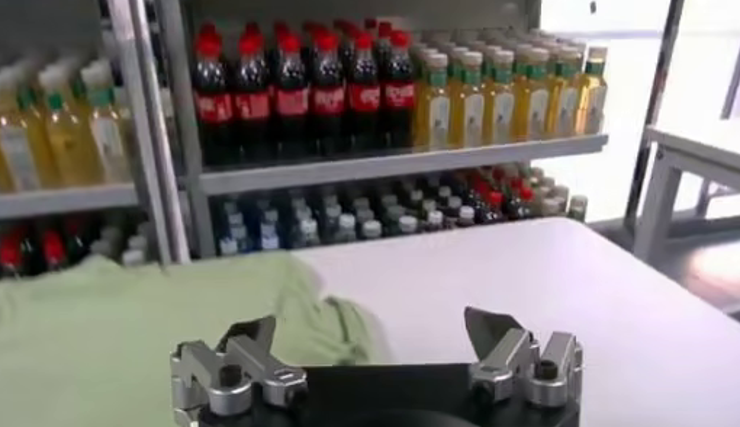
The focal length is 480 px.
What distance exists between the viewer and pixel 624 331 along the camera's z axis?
360 millimetres

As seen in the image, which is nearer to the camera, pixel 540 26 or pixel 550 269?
pixel 550 269

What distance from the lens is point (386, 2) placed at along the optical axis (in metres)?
1.193

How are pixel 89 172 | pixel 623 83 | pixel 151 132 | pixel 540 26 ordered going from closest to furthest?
pixel 151 132, pixel 89 172, pixel 540 26, pixel 623 83

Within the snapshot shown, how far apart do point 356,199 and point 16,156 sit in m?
0.663

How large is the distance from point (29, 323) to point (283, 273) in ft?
0.659

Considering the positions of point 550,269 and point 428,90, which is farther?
point 428,90

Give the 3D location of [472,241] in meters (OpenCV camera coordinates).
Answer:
(0.103, 0.029, 0.489)

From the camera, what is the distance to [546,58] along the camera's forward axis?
98.6 centimetres

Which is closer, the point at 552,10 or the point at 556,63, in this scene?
the point at 556,63

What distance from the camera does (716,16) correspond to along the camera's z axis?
69.68 inches

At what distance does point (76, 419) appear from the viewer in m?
0.282

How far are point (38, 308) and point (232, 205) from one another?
2.357ft

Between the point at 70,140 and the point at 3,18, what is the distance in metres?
0.417

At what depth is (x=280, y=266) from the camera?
44.3 cm

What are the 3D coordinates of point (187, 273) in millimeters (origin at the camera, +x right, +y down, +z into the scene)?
(-165, 54, 430)

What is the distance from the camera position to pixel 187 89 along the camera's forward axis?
0.835 metres

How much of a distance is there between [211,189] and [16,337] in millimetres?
553

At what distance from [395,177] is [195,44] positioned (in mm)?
588

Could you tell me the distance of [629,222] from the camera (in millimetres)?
1063

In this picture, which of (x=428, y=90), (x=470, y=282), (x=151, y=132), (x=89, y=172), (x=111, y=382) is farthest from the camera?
(x=428, y=90)

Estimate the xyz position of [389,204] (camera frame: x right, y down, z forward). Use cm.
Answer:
(4.5, -2.2, 112.9)

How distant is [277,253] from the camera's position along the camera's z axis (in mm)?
461
